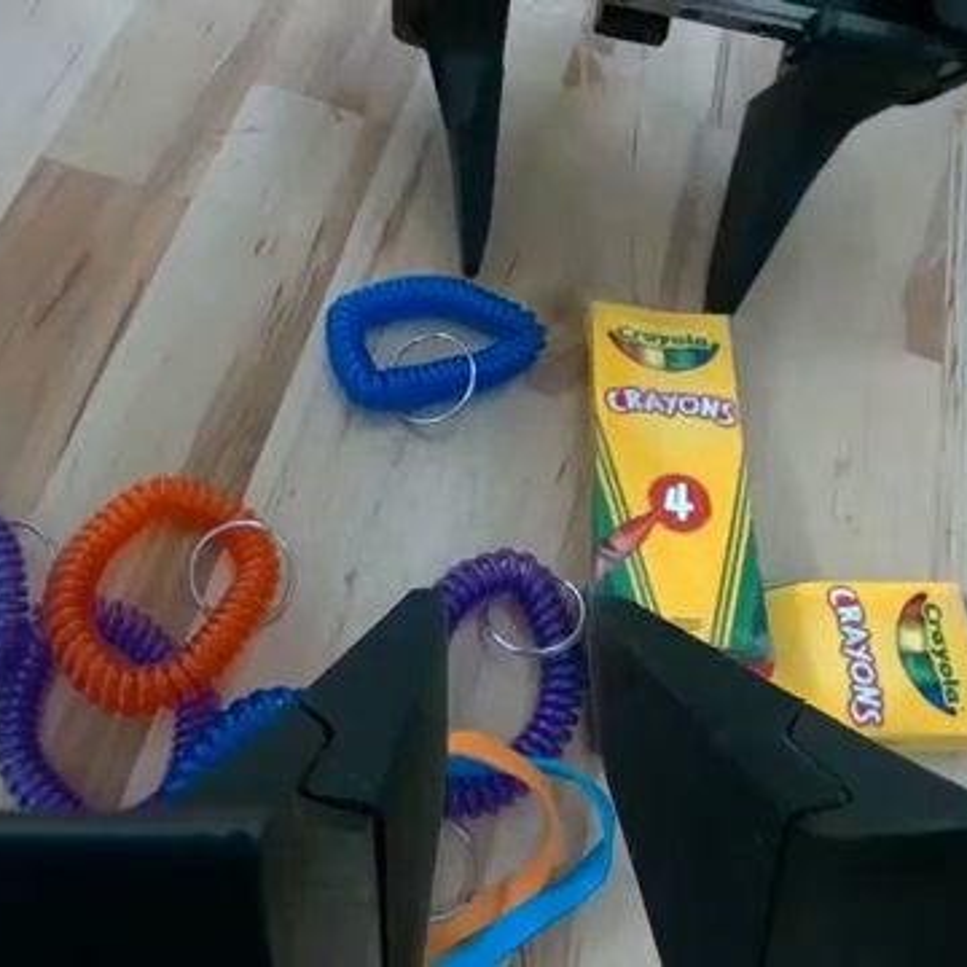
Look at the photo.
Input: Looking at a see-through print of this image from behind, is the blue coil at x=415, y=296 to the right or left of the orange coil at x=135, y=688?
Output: left
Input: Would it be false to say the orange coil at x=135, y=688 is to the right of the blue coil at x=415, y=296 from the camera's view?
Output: yes
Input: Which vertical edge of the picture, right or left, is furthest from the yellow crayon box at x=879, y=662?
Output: left
